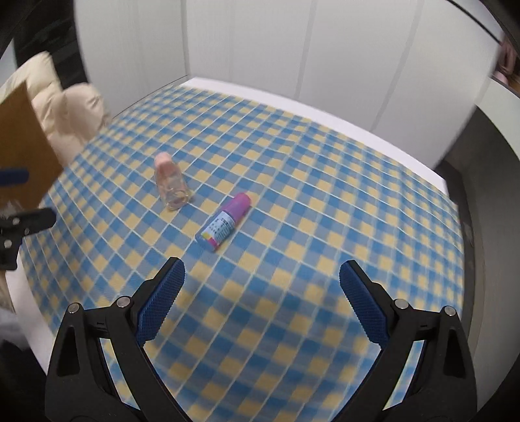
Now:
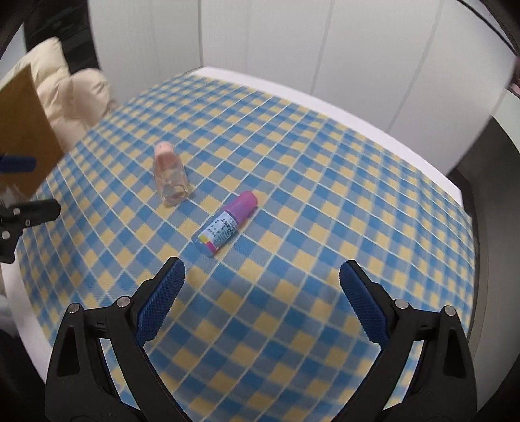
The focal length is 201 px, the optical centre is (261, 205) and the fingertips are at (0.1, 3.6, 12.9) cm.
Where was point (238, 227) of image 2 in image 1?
[235, 225]
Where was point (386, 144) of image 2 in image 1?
[369, 142]
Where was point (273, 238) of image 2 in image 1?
[267, 232]
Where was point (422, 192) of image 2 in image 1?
[404, 183]
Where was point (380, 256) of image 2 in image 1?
[365, 243]
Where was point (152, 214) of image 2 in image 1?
[156, 219]
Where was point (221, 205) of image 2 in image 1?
[219, 207]
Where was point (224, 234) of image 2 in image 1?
[223, 231]
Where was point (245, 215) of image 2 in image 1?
[240, 213]
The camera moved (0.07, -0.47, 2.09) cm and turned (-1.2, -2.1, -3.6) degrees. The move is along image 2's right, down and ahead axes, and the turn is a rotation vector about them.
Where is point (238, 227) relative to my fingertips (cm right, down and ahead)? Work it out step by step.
In image 1: (235, 225)
Lens distortion: small
Corrected for the turn = (235, 225) rotated by (1.2, 2.1, 3.6) degrees = (241, 219)
Parallax in y = 219 − 227 = -8 px, too small to triangulate
Depth ≈ 14.8 cm
Right of the camera = (x − centre x) × depth ÷ focal length = (238 − 261) × 14.8 ÷ 201 = -1.7 cm
Down from the camera = (y − centre y) × depth ÷ focal length = (227 − 205) × 14.8 ÷ 201 = 1.6 cm
From the fingertips = (right, down, depth) − fingertips = (-1.7, 1.6, 14.8) − (0.1, 3.6, 12.9) = (-1.8, -2.0, 1.9) cm
If I closed now, would that point be between the fingertips? no
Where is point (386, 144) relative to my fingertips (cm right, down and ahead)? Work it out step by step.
In image 1: (369, 142)
Lens distortion: too large to triangulate
Depth ≈ 23.9 cm
Right of the camera ≈ 18.1 cm
Down from the camera ≈ -8.8 cm
From the fingertips = (right, down, depth) − fingertips = (18.1, -8.8, 23.9) − (0.1, 3.6, 12.9) = (18.0, -12.4, 11.0) cm
If I closed now, would that point be between the fingertips? no
